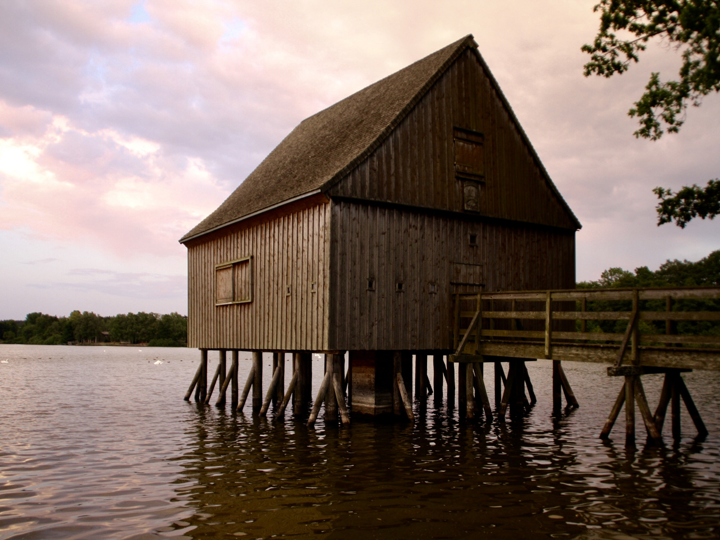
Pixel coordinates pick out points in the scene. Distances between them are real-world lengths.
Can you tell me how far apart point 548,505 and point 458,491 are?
1397mm

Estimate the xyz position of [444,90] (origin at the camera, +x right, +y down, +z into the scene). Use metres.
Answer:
(2.35, -4.98, 18.16)

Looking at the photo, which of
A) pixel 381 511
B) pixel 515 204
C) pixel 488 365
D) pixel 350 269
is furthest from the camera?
pixel 488 365

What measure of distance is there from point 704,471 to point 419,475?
497 cm

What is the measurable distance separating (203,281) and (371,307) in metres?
8.94

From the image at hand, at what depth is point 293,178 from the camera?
19.0 m

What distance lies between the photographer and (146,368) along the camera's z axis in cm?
5728

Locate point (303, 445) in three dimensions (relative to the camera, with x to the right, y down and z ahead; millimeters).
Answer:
(-1214, 3794, 14168)

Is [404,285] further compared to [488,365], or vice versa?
[488,365]

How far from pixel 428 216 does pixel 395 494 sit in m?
9.28

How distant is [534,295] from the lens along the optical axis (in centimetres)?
1542

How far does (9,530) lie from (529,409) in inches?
659

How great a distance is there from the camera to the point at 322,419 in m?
18.8

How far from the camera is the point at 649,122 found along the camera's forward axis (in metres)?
19.8

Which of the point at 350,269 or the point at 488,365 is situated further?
the point at 488,365

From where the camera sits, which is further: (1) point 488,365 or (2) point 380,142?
(1) point 488,365

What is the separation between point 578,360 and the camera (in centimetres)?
1413

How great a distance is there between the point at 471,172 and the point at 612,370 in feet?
25.1

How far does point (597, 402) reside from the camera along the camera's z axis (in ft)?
79.5

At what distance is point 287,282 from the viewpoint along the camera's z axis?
1782 centimetres

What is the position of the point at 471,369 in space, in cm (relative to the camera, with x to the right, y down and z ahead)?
(293, 261, 1718)

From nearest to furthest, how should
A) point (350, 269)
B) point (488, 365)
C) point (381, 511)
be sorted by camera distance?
1. point (381, 511)
2. point (350, 269)
3. point (488, 365)

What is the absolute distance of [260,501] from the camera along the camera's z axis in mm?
9340
